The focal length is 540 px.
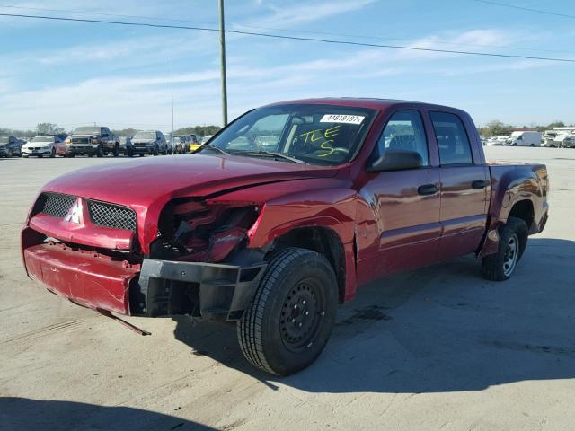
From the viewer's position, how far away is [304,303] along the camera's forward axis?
3574 millimetres

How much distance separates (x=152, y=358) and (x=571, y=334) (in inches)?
132

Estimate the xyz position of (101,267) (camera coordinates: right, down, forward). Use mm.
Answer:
(-1116, 309, 3244)

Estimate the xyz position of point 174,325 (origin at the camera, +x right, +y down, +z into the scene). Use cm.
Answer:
(-91, 89, 437)

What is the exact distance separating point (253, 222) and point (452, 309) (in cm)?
260

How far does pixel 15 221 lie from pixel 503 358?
755 centimetres

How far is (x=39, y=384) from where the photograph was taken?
10.8ft

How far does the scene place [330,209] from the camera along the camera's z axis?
3.67 m

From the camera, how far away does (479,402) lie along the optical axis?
327 centimetres

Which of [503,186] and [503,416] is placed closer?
[503,416]

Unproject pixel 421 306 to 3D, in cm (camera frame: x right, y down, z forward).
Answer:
(126, 85, 508)

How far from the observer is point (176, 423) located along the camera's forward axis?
9.57 ft

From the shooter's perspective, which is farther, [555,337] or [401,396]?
[555,337]

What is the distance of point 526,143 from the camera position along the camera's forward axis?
74375 millimetres

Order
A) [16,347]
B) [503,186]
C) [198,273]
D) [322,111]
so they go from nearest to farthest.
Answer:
[198,273]
[16,347]
[322,111]
[503,186]

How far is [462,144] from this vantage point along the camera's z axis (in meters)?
5.41

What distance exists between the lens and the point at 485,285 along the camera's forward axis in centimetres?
588

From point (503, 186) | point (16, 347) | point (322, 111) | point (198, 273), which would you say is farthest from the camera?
point (503, 186)

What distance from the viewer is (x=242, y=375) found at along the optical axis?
3.52 meters

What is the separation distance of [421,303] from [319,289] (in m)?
1.92

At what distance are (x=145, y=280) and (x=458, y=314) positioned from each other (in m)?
3.04

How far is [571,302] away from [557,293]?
0.29 metres

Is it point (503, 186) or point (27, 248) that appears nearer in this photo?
point (27, 248)
